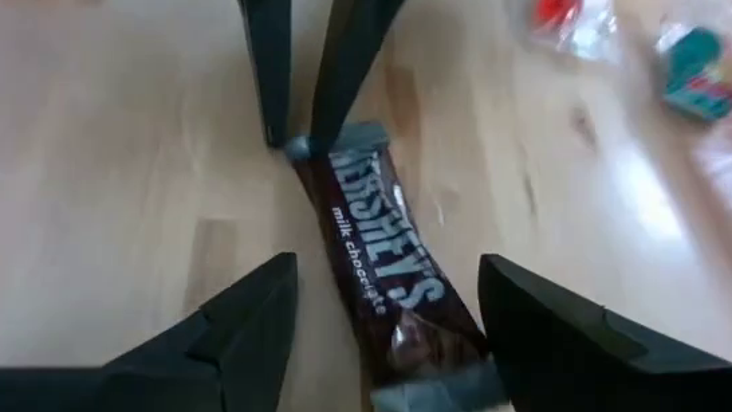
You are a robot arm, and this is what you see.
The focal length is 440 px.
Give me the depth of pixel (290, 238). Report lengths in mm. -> About 118 mm
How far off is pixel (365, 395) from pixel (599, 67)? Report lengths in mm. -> About 156 mm
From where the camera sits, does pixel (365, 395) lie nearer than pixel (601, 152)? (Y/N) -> Y
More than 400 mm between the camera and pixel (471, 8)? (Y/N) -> N
